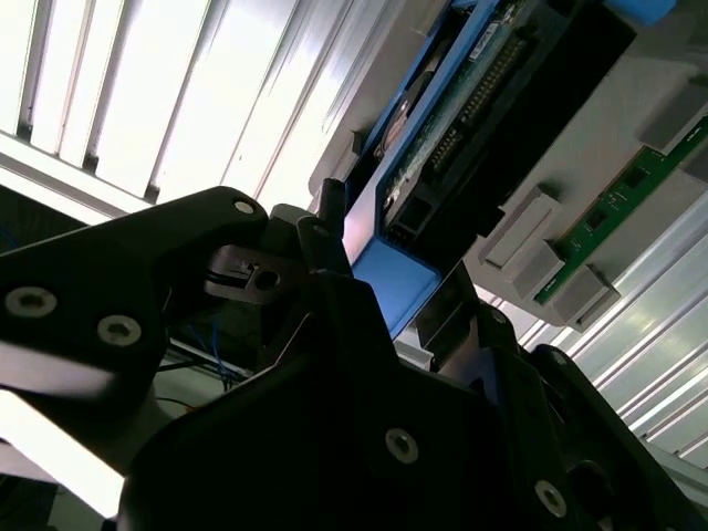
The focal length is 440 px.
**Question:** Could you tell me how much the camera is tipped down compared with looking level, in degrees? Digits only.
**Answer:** 60

